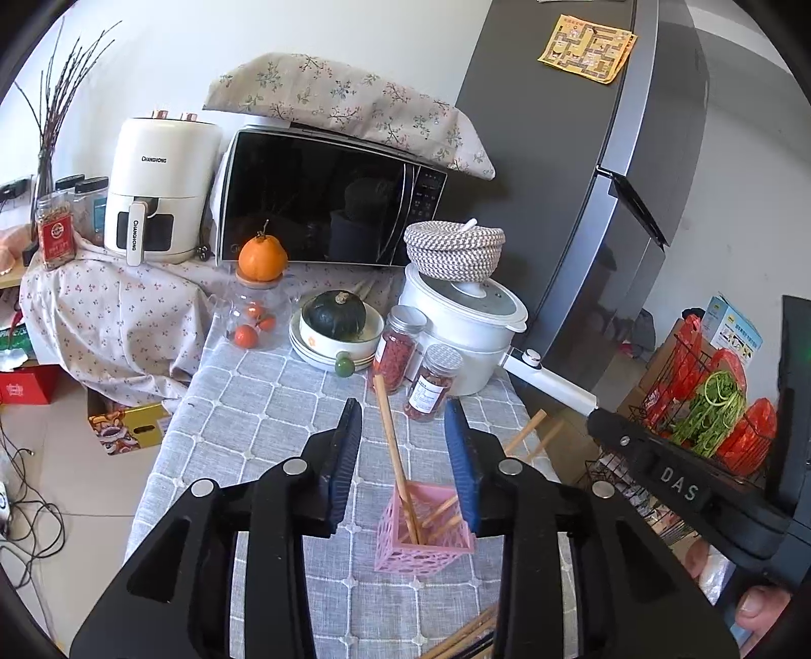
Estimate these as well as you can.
grip width for the squash at <336, 314>:
10.6 centimeters
direct distance the microwave at <336, 197>–the pink holder at <395, 557>:
58.4 centimeters
